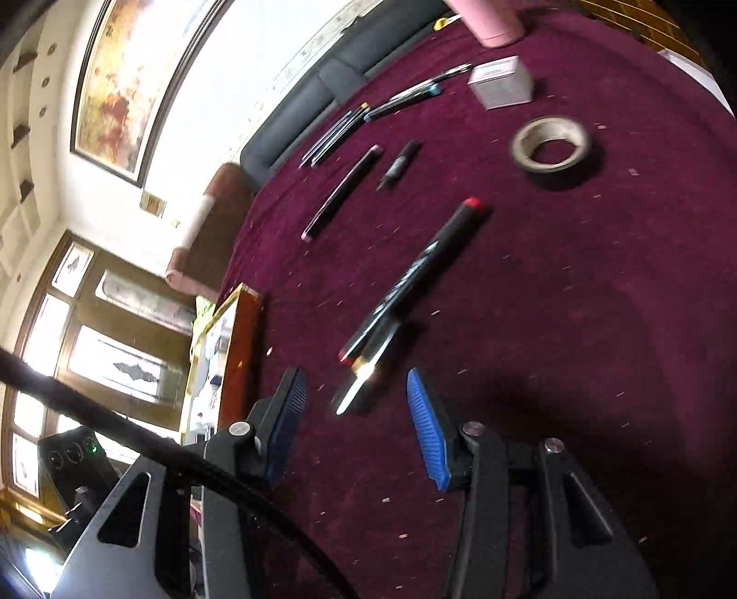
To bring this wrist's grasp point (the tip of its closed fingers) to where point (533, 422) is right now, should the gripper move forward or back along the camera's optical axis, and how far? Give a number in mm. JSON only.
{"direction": "back", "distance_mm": 27}

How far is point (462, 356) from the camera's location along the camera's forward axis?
0.15 m

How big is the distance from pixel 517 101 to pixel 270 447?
28.0 cm

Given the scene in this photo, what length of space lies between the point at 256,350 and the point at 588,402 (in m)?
0.35

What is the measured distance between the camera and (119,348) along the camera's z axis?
2291 millimetres

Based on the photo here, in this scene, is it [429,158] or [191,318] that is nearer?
[429,158]

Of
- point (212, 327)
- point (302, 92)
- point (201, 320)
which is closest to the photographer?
point (212, 327)

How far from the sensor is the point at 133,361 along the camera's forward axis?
2371mm

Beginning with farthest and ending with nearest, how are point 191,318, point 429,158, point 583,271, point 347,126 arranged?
point 191,318
point 347,126
point 429,158
point 583,271

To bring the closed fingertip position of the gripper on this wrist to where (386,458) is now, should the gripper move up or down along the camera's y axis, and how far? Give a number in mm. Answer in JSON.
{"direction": "down", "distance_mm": 57}

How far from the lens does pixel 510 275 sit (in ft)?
0.46

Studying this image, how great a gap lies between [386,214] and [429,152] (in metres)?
0.08

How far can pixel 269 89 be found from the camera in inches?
50.66

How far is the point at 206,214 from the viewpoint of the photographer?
57.86 inches

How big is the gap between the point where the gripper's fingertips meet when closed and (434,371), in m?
0.05

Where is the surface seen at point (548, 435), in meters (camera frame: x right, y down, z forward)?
(0.086, 0.058, 0.094)

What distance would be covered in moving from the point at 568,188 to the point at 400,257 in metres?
0.13

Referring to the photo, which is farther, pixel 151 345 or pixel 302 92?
pixel 151 345

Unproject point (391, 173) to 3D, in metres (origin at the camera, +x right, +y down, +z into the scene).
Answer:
(0.037, -0.125, 0.253)

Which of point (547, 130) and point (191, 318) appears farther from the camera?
point (191, 318)

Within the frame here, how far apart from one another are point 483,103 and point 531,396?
10.00 inches

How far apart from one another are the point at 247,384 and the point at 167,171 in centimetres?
226.8

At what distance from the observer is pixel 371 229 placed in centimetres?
26.0

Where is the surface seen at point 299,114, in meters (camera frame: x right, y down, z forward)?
(-0.285, -0.990, 1.231)

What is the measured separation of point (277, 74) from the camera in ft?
3.94

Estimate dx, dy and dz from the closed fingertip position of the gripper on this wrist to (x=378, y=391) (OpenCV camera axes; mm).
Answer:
(15, 21, 52)

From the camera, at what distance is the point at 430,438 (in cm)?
8.2
